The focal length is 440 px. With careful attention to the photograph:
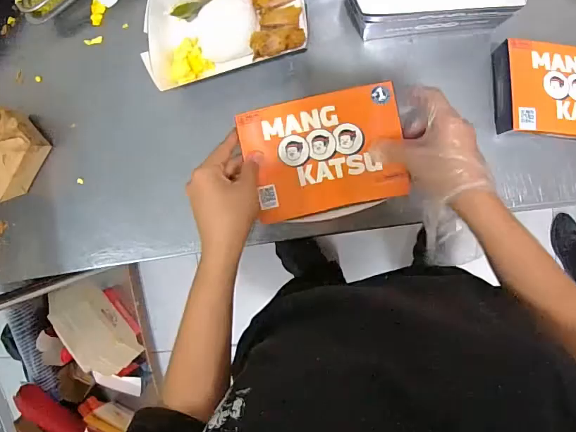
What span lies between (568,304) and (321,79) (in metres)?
0.379

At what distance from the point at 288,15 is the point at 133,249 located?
1.182 feet

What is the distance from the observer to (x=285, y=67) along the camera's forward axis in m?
0.523

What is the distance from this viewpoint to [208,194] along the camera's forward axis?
0.414 meters

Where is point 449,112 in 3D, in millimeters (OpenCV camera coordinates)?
(152, -102, 390)

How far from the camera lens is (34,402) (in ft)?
4.266

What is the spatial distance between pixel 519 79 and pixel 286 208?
0.963 ft

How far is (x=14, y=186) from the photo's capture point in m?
0.527

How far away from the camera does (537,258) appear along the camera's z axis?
13.27 inches

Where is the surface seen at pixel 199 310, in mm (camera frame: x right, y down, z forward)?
(-84, 85, 390)

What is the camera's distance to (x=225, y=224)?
406mm

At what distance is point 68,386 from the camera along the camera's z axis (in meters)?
1.340

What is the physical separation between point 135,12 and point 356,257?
961mm

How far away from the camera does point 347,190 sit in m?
0.461

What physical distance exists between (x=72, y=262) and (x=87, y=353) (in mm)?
627

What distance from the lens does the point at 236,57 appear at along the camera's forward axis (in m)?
0.497

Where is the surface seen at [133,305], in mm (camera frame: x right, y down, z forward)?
(-509, 277, 1329)
